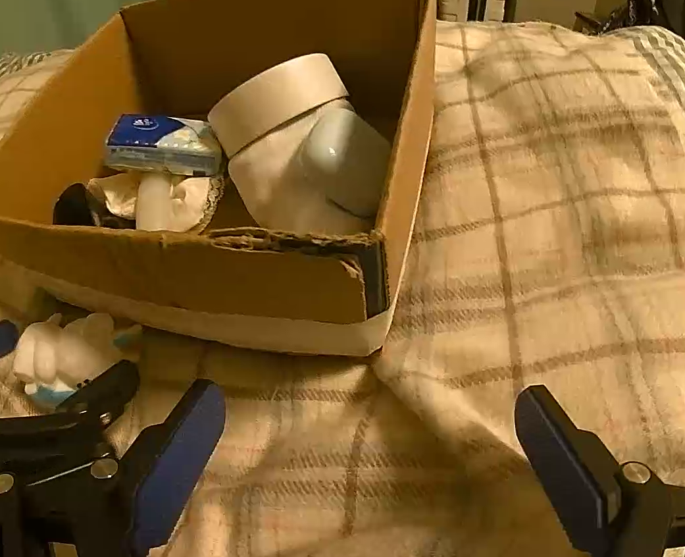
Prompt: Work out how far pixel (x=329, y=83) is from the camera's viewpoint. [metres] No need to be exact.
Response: 0.21 m

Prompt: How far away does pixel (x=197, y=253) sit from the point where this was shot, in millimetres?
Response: 111 mm

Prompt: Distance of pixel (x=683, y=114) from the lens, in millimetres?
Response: 169 mm

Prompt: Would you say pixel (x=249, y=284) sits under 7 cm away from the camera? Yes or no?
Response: no

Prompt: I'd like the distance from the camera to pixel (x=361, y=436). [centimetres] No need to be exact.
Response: 15 cm

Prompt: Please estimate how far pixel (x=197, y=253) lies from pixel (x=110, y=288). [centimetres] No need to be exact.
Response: 7 cm

